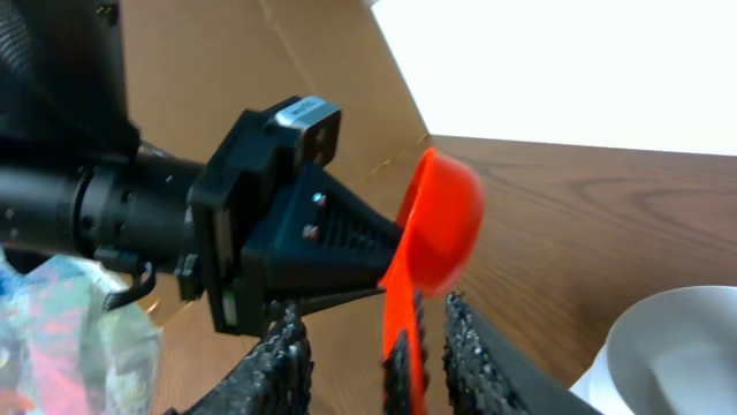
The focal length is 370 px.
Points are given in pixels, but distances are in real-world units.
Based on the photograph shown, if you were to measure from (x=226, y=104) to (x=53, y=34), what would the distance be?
0.74 meters

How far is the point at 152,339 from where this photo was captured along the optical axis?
867 millimetres

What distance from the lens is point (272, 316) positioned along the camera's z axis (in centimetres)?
17.1

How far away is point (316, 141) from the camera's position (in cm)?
21.4

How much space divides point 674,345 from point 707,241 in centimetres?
17.7

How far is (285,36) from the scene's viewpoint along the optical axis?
0.85m

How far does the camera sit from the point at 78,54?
13.9cm

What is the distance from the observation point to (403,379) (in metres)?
0.09

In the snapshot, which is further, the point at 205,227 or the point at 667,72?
the point at 667,72

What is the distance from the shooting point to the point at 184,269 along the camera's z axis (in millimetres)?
155

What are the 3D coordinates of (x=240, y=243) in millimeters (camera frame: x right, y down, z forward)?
(-50, 15, 149)

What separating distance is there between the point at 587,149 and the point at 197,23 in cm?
78.2

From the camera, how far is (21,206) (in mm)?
149

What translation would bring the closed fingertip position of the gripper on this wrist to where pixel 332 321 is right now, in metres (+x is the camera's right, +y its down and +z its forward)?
(-0.048, 0.136, 0.458)

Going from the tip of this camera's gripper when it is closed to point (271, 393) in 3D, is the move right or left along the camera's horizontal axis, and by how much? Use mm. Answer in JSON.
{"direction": "left", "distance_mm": 18}

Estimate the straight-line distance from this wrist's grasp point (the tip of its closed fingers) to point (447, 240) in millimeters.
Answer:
60

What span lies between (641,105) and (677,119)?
0.145 ft

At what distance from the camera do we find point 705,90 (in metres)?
0.42

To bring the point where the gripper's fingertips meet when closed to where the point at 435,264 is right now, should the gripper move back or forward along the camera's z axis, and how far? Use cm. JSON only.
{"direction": "forward", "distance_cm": 4.9}

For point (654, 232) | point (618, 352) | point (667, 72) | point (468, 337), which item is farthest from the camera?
point (667, 72)

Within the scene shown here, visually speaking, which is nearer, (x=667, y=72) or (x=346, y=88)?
(x=667, y=72)

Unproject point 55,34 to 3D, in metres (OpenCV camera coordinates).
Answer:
(-0.110, -0.061, 0.132)

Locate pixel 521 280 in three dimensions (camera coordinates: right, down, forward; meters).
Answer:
(0.184, 0.089, 0.439)

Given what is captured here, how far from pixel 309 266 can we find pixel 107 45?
120mm

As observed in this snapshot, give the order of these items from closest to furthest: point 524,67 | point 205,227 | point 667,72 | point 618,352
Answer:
point 205,227 < point 618,352 < point 667,72 < point 524,67

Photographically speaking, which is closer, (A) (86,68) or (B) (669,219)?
(A) (86,68)

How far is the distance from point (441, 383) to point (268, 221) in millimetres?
306
